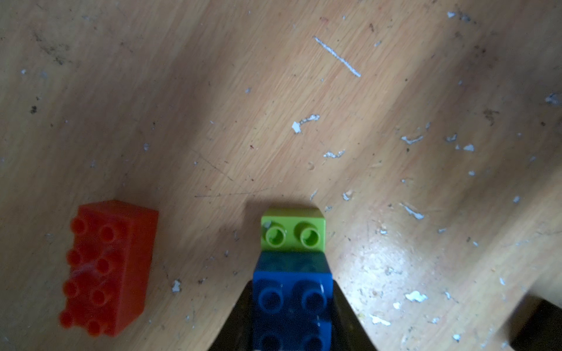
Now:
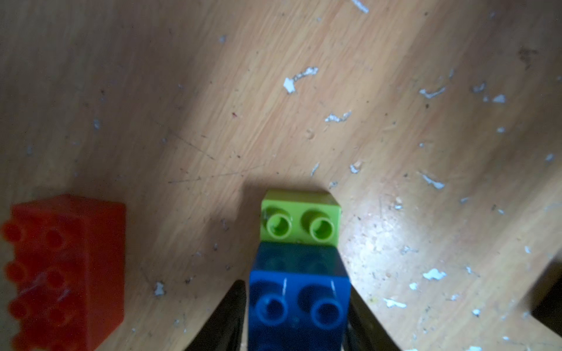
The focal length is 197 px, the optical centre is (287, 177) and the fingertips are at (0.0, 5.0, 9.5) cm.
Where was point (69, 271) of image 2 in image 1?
[113, 261]
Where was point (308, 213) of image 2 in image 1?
[299, 225]
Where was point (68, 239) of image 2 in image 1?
[117, 235]
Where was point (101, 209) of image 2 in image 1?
[142, 213]
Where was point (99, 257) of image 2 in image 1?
[135, 253]
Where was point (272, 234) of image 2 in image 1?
[270, 243]
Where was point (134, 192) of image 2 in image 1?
[166, 202]
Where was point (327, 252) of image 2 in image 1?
[316, 257]
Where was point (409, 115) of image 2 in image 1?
[393, 156]
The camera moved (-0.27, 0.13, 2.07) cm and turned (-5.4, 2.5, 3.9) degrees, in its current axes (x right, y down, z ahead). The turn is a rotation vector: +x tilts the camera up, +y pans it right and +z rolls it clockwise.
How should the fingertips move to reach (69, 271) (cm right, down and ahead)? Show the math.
Same point in image 1: (113, 261)
Lens distortion: small
With the camera's turn undone = (113, 261) rotated by (5.4, -2.5, -3.9) degrees = (110, 254)
Shift in x = 110 − 69 = 41 px
Pixels from centre = 110 − 287 = -177 px
Depth = (focal length × move right − pixels from centre × move ahead) ÷ shift = (197 × (-0.27) − (-177) × 2.07) ÷ 41 = (-53.19 − (-366.39)) ÷ 41 = 313.2 ÷ 41 = 7.6 cm
Right of the camera ≈ -8.5 cm
Down from the camera ≈ 3.4 cm
From the fingertips = (right, down, depth) − fingertips = (-8.5, 3.4, 7.6) − (0.0, 5.0, 9.5) = (-8.5, -1.6, -1.9) cm
Between the fingers? no
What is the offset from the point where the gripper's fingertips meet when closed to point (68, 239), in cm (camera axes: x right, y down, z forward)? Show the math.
Same point in image 1: (117, 235)
Lens distortion: small
With the camera's turn undone = (117, 235) rotated by (5.4, -2.5, -3.9) degrees = (110, 229)
Shift in x = 110 − 68 = 42 px
Pixels from centre = 110 − 287 = -177 px
Depth = (focal length × move right − pixels from centre × move ahead) ÷ shift = (197 × (-0.27) − (-177) × 2.07) ÷ 42 = (-53.19 − (-366.39)) ÷ 42 = 313.2 ÷ 42 = 7.5 cm
Right of the camera = (x − centre x) × depth ÷ focal length = (68 − 287) × 7.5 ÷ 197 = -8.3 cm
Down from the camera = (y − centre y) × depth ÷ focal length = (239 − 177) × 7.5 ÷ 197 = 2.4 cm
From the fingertips = (right, down, depth) − fingertips = (-8.3, 2.4, 7.5) − (0.0, 5.0, 9.5) = (-8.3, -2.6, -2.0) cm
Between the fingers? no
